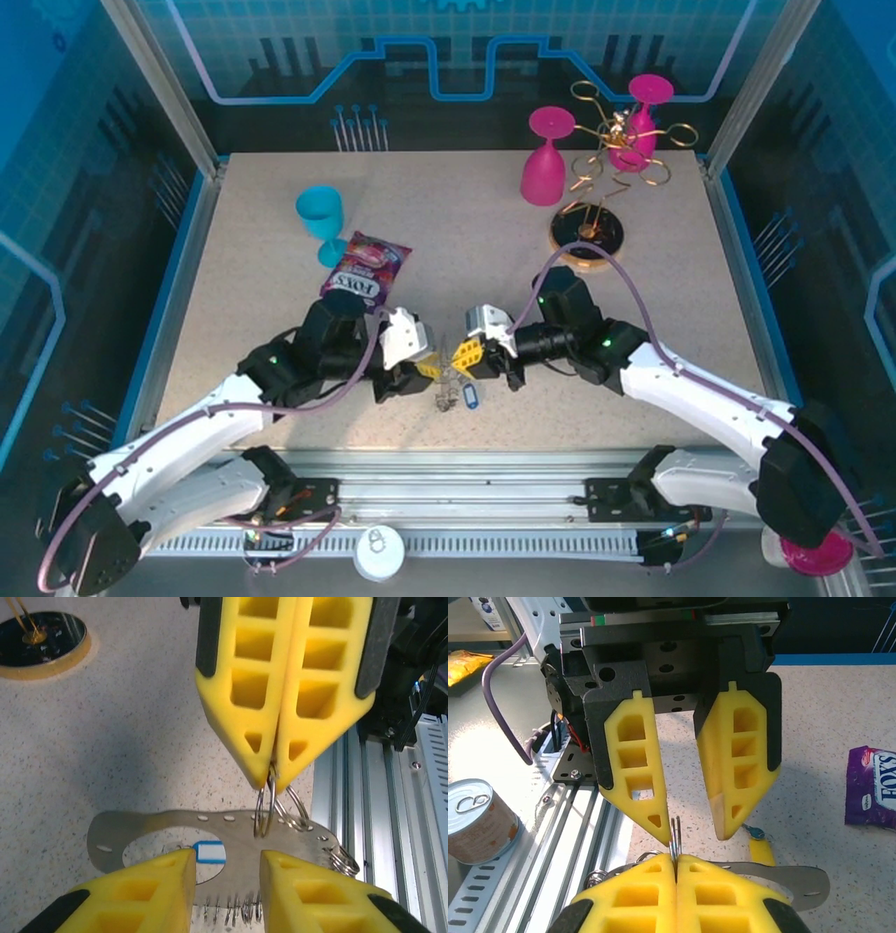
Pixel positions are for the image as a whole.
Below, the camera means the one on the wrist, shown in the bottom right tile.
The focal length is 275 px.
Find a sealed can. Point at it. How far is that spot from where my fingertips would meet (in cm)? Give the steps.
Where the fingertips would meet: pixel (677, 869), depth ≈ 9.3 cm
Sealed can: pixel (477, 821), depth ≈ 27.1 cm
Forward = object depth − fingertip depth = 27.1 − 9.3 = 17.8 cm
Right of the fingertips ≈ -19.7 cm
Down from the fingertips ≈ 1.9 cm
Straight-line distance = √(forward² + right² + down²) = √(17.8² + (-19.7)² + 1.9²) = 26.6 cm
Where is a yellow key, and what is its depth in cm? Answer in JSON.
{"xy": [761, 850], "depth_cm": 29.8}
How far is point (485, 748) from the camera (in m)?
0.446
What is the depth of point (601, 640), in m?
0.105
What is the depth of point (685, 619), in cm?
11.4
